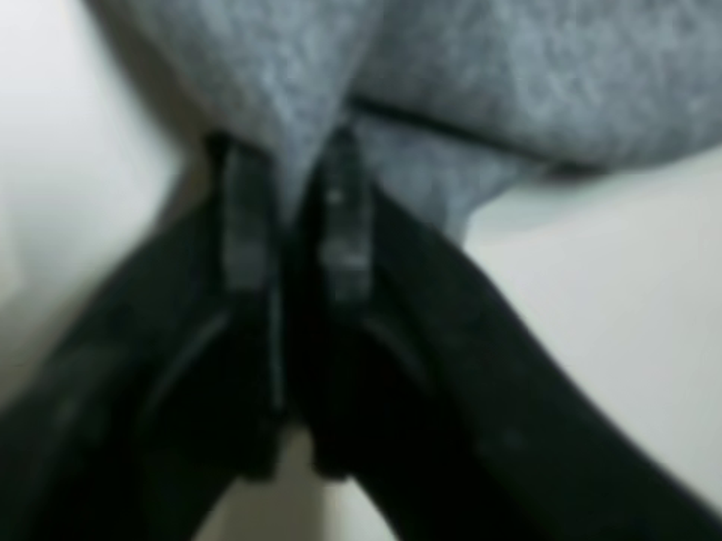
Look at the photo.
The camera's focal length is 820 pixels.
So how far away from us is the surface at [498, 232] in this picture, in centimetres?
14.6
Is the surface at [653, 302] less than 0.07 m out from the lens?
No.
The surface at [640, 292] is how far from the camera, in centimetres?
16.1
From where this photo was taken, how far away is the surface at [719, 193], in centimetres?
16.2
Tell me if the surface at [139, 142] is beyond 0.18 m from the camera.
No.
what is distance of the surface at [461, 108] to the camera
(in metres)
0.121
